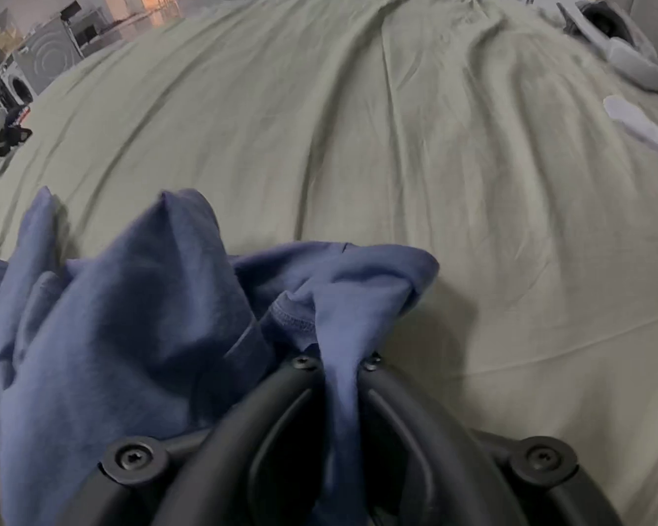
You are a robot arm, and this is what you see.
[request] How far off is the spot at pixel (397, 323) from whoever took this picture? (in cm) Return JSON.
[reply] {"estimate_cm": 13.1}
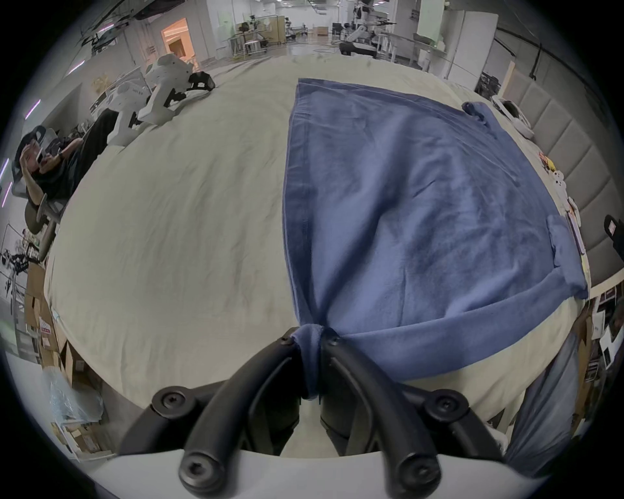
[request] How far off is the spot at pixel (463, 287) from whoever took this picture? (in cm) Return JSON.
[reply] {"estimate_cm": 11.9}
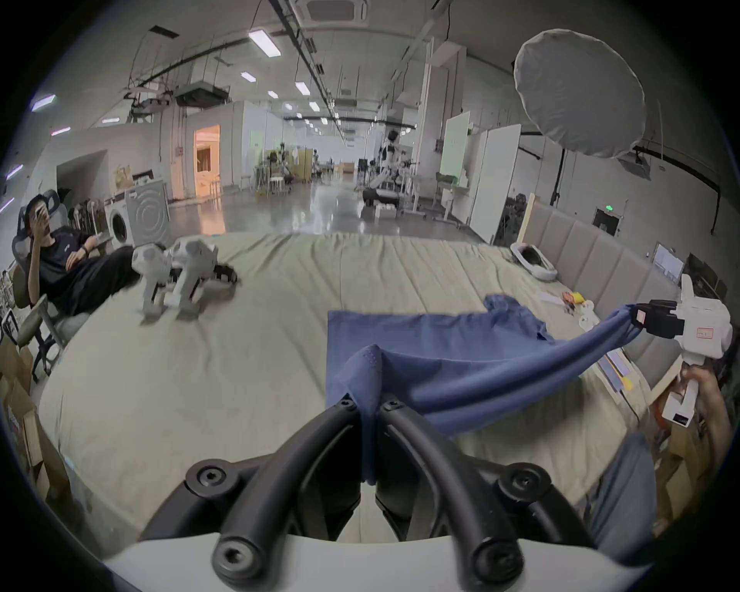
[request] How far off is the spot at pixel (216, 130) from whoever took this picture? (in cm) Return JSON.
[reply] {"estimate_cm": 418.4}
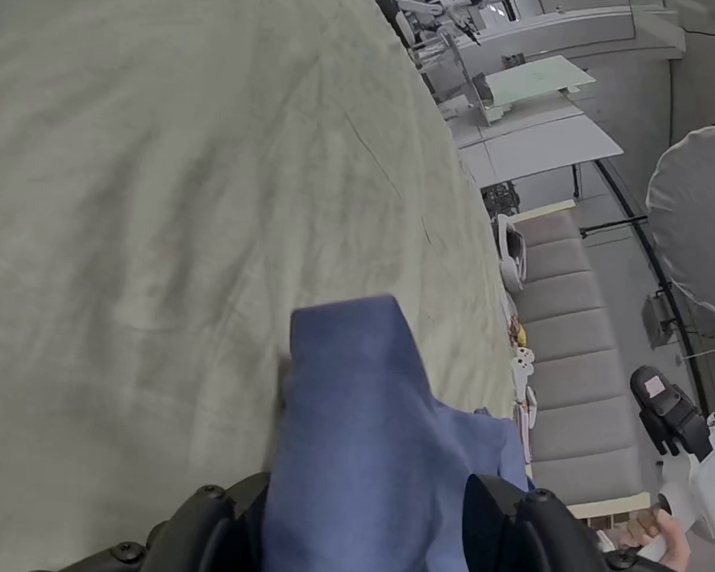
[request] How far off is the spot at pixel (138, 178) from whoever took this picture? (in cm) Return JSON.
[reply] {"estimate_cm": 8.3}
